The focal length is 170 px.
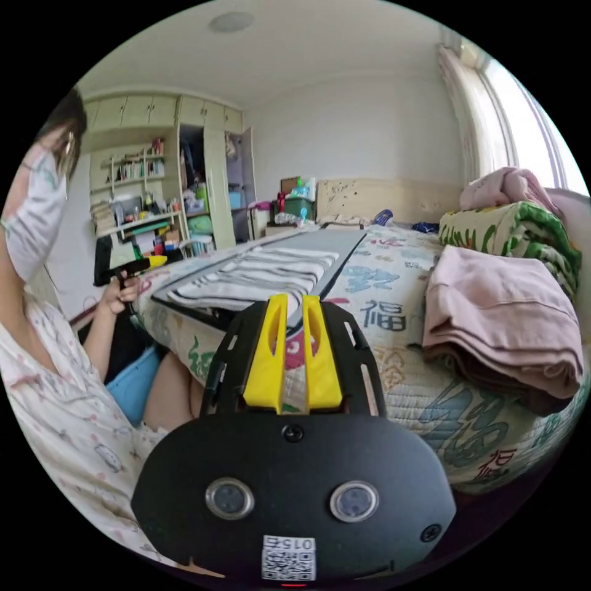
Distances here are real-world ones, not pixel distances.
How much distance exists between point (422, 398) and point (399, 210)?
11.346 feet

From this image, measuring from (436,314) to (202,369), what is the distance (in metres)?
0.640

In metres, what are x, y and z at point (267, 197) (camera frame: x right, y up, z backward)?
(-0.611, 2.461, -3.716)

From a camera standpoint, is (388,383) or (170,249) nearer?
(388,383)

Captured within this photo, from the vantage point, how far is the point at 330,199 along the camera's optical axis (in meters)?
3.110

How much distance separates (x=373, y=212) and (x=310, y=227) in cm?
140.7

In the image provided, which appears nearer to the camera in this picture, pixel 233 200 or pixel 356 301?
pixel 356 301

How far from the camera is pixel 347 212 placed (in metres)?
3.035

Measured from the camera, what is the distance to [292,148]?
117.05 inches

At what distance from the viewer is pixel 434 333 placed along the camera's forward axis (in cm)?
25.9

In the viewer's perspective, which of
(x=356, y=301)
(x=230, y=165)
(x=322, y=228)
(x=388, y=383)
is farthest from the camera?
(x=230, y=165)

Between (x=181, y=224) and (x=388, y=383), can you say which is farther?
(x=181, y=224)

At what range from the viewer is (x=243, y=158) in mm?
3472

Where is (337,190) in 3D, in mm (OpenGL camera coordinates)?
(887, 2174, -2988)

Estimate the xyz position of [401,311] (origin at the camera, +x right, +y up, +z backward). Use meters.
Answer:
(0.301, -0.032, -0.429)

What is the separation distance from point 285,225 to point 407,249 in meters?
2.428

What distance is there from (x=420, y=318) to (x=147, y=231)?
4.138m

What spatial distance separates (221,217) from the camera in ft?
11.792

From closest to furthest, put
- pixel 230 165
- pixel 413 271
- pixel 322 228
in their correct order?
pixel 413 271, pixel 322 228, pixel 230 165

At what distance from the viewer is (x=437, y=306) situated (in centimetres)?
27.0

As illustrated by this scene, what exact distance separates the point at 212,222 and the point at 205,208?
1.191ft

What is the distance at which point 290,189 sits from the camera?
3.290 meters

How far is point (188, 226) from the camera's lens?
3.113 m
